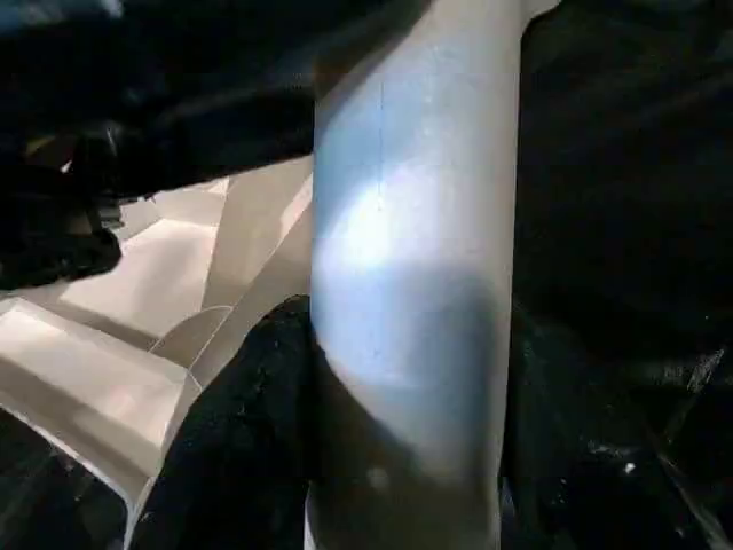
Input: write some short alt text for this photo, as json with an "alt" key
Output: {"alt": "close-up from a gripper camera of a smooth white cylinder between dark fingers, with beige panels off to the left"}
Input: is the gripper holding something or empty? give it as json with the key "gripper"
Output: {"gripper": "holding something"}
Input: Is the camera closer to the point at (410,417) than to the point at (65,394)?
Output: Yes
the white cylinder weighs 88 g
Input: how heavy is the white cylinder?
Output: the white cylinder weighs 88 g.
Input: For this image, determine the depth of the spot at (414,285). Round it.
Output: 7 cm, roughly.
Input: How far off is the point at (306,356) from whoever took this picture? Round it.
Output: It's 8 cm away.
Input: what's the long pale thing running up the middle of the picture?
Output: a white tube or cylinder
